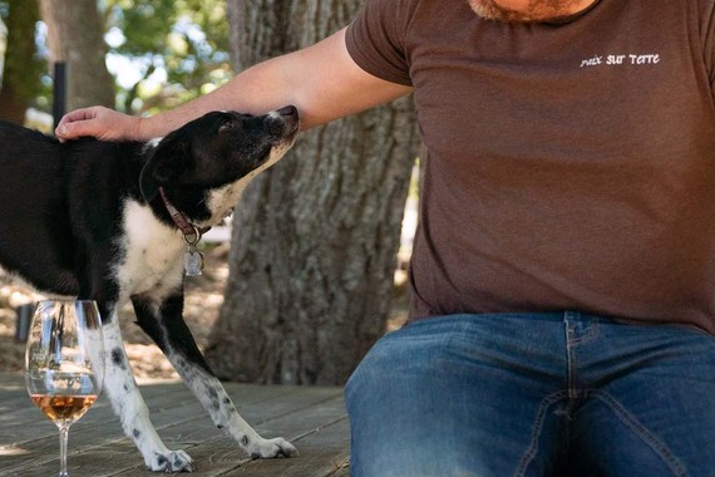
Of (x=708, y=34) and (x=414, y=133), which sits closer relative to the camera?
(x=708, y=34)

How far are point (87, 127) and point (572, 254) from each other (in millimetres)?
1499

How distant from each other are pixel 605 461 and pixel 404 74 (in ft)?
3.67

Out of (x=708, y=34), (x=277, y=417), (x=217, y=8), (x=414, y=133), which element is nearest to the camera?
(x=708, y=34)

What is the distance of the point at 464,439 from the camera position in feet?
7.10

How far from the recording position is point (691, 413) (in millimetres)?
2176

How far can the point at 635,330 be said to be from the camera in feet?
7.91

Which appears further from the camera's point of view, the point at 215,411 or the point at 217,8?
the point at 217,8

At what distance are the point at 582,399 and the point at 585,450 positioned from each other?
0.32ft

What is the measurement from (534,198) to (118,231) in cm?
135

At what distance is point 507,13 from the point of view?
2571mm

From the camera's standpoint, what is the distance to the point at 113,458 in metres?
3.19

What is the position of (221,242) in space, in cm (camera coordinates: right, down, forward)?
(-151, 5, 1383)

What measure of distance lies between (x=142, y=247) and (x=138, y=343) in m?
5.94

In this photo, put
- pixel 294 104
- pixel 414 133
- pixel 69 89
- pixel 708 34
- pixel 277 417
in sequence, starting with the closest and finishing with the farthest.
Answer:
pixel 708 34 → pixel 294 104 → pixel 277 417 → pixel 414 133 → pixel 69 89

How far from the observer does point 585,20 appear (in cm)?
251

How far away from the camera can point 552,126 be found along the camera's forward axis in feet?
8.19

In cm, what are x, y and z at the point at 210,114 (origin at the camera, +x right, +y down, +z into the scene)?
(-40, -34, 337)

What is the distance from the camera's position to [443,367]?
232 cm

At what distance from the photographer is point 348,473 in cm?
280

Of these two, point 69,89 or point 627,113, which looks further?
point 69,89

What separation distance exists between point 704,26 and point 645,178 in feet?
1.05

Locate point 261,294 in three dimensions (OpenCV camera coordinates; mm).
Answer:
(-437, 253, 5673)
